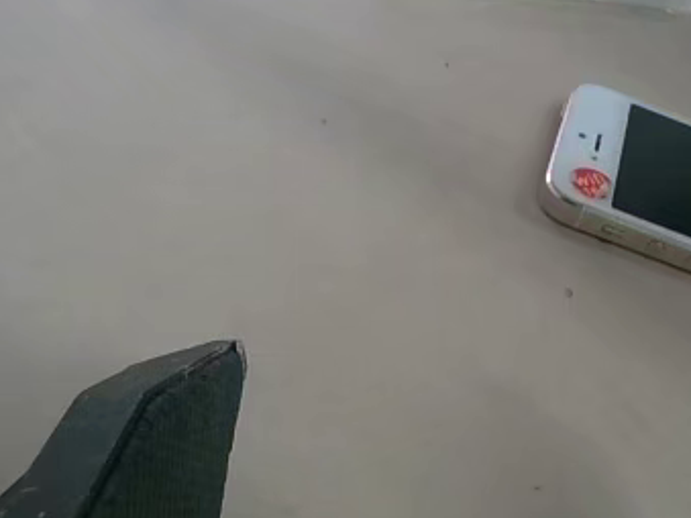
(1) The spot at [225, 390] — depth? (Unit: inches) Round it.
Solution: approximately 4 inches
(2) In terms of depth, which comes first from the camera: the spot at [520, 94] or the spot at [270, 133]?
Solution: the spot at [270, 133]
(3) I want the one farther from the camera, the spot at [675, 502] or the spot at [484, 331].
Solution: the spot at [484, 331]
(4) Tell me which of the spot at [378, 5] and the spot at [255, 192] sits nearer to the lens.
Solution: the spot at [255, 192]
